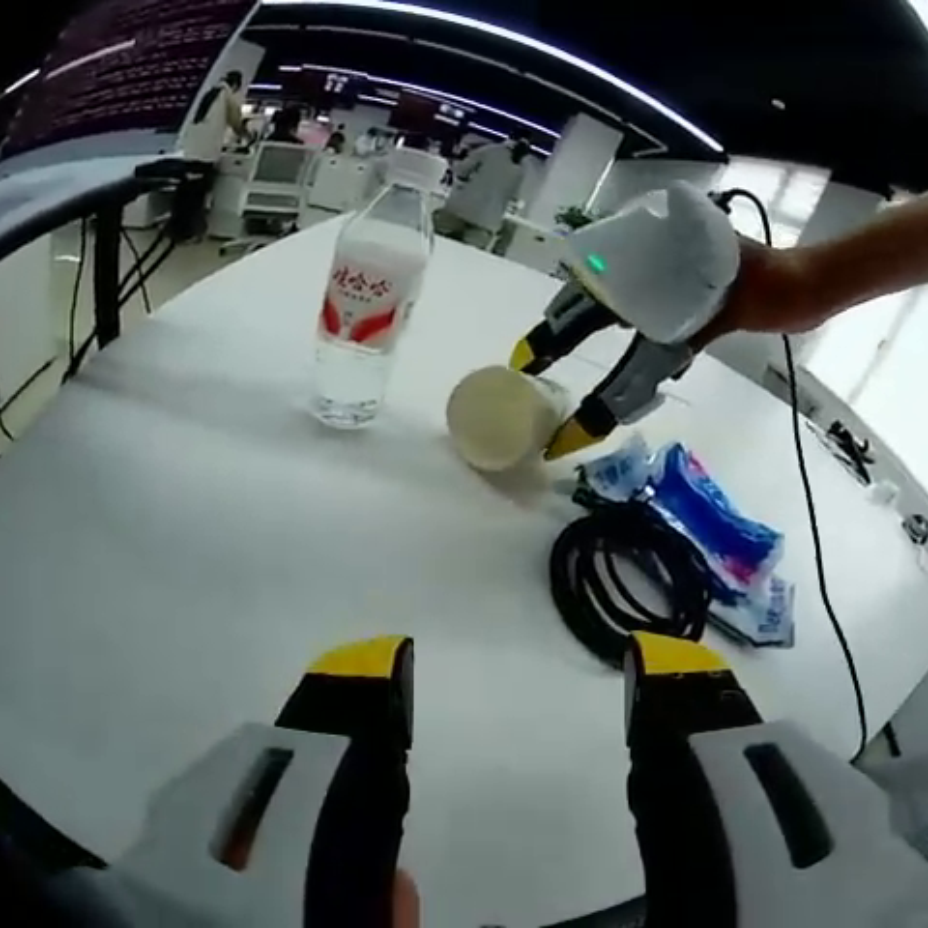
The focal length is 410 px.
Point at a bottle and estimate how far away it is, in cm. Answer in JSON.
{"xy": [383, 246], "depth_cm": 18.4}
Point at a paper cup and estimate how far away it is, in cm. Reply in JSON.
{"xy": [503, 414], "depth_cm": 25.9}
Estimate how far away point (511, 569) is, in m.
0.225
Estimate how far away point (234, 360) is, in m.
0.256
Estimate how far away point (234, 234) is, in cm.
222.8
